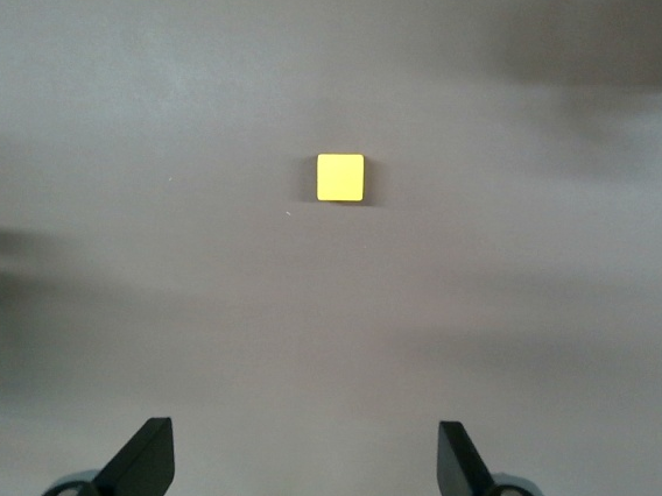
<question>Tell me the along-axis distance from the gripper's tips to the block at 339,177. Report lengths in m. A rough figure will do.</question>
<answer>0.34 meters</answer>
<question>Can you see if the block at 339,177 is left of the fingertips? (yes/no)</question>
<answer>No</answer>
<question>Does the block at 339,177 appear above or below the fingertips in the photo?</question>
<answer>Above</answer>
